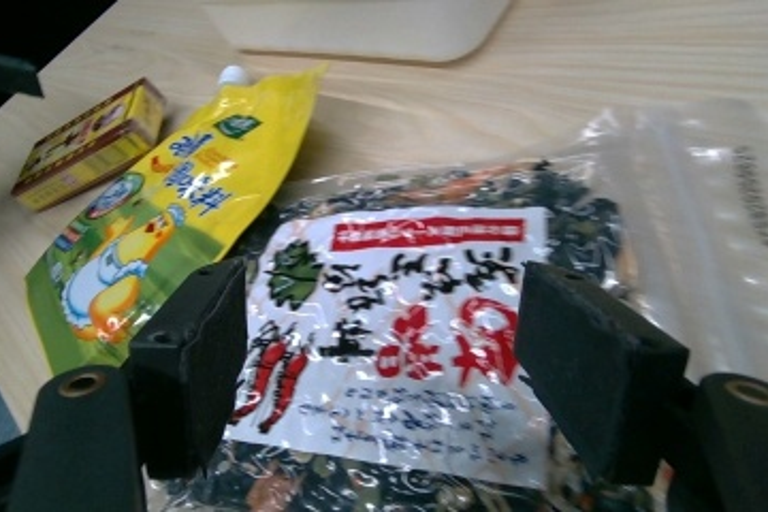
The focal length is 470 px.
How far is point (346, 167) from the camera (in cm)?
24.3
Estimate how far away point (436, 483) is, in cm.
13.6
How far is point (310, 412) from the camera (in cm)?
16.4
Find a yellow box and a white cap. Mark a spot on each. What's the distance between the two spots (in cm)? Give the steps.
Yellow box: pixel (86, 152), depth ≈ 32.6 cm
White cap: pixel (235, 77), depth ≈ 31.1 cm
Difference in the image plane ≈ 11.8 cm
Depth difference = 32.6 - 31.1 = 1.5 cm
Straight-line distance = √(difference in the image plane² + depth difference²) = √(11.8² + 1.5²) = 11.9 cm
